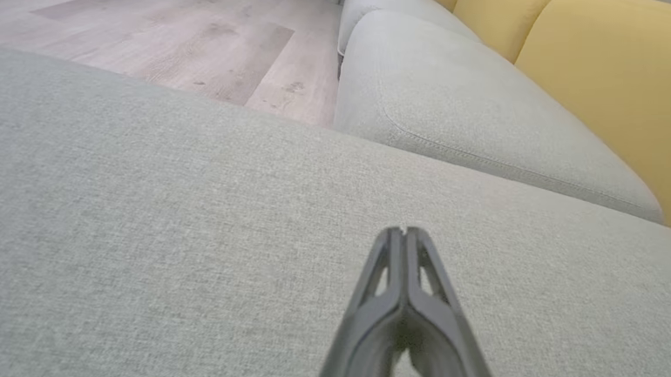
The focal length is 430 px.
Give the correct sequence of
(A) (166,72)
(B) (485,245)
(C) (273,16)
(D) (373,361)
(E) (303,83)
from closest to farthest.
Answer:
(D) (373,361)
(B) (485,245)
(A) (166,72)
(E) (303,83)
(C) (273,16)

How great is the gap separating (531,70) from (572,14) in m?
0.218

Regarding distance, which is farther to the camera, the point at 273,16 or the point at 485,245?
the point at 273,16

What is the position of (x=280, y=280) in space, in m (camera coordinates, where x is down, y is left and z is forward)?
(0.047, 0.027, 0.219)

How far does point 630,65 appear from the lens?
0.921 metres

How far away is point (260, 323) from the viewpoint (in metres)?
0.195

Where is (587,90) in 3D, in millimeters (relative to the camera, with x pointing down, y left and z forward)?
(-263, -667, 1055)

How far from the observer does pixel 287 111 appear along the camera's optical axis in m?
1.372

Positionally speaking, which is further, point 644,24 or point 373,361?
point 644,24

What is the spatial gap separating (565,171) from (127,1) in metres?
1.829

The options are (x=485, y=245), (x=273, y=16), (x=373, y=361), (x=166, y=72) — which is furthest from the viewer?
(x=273, y=16)

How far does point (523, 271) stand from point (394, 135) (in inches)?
14.12

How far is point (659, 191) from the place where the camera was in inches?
28.81

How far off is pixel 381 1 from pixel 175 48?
784 millimetres

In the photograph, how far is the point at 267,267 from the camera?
22.4 cm

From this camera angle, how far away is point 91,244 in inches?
8.34

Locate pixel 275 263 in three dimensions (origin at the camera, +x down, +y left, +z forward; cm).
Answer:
(3.9, 3.0, 22.8)

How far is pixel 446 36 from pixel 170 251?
1.218 metres

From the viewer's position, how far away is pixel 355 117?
2.411ft

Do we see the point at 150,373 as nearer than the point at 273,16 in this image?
Yes

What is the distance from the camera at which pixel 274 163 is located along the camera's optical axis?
318 millimetres

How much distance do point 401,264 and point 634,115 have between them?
3.323 ft

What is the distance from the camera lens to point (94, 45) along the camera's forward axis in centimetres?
136.9
